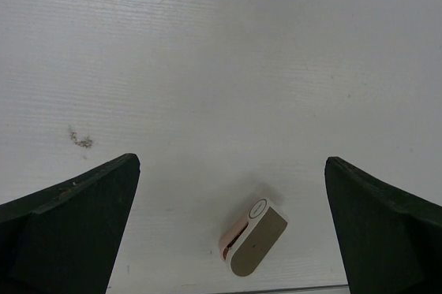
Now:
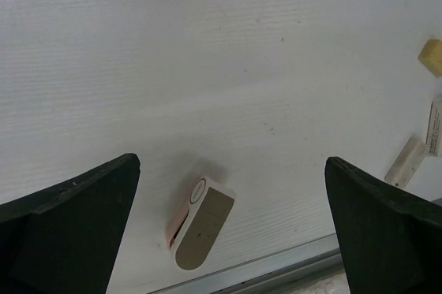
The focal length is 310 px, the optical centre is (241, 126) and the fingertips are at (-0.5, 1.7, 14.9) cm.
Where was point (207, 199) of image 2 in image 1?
[266, 217]
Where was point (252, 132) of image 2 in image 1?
[311, 168]
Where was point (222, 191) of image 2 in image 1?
[279, 213]
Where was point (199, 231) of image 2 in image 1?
[254, 243]
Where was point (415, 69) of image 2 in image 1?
out of view
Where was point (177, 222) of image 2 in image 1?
[233, 233]
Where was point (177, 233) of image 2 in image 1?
[234, 242]
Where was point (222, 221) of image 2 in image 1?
[275, 239]
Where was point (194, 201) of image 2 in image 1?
[254, 216]
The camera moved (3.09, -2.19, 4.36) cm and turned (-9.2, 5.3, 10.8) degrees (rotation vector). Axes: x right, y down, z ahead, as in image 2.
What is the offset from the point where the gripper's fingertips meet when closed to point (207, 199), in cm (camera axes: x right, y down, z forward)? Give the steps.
In image 1: (266, 217)
Lens distortion: small
Corrected for the turn = (266, 217) rotated by (9.2, -5.3, -10.8) degrees = (248, 162)
Parallax in x = 248 - 207 = 41 px
Pixels from centre = 248 - 241 = 7 px
Depth = (focal length * move right - pixels from centre * move ahead) / parallax = (310 * 3.09 - 7 * 4.36) / 41 = (957.9 - 30.52) / 41 = 927.38 / 41 = 22.6 cm
Right of the camera = (x - centre x) * depth / focal length = (207 - 241) * 22.6 / 310 = -2.5 cm
Down from the camera = (y - centre y) * depth / focal length = (199 - 126) * 22.6 / 310 = 5.3 cm
Offset = (right, down, depth) - fingertips = (-2.5, 5.3, 22.6) - (-0.5, 1.7, 14.9) = (-2.0, 3.6, 7.7) cm
If I closed now, would that point be between the fingertips? no
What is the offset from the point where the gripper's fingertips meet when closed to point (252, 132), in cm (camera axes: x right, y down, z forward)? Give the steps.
In image 1: (311, 168)
Lens distortion: small
Corrected for the turn = (311, 168) rotated by (9.2, -5.3, -10.8) degrees = (283, 107)
Parallax in x = 283 - 252 = 31 px
Pixels from centre = 283 - 241 = 42 px
Depth = (focal length * move right - pixels from centre * move ahead) / parallax = (310 * 3.09 - 42 * 4.36) / 31 = (957.9 - 183.12) / 31 = 774.78 / 31 = 25.0 cm
Right of the camera = (x - centre x) * depth / focal length = (252 - 241) * 25.0 / 310 = 0.9 cm
Down from the camera = (y - centre y) * depth / focal length = (132 - 126) * 25.0 / 310 = 0.5 cm
Offset = (right, down, depth) - fingertips = (0.9, 0.5, 25.0) - (-0.5, 1.7, 14.9) = (1.4, -1.2, 10.1) cm
If I closed now, would that point be between the fingertips? no
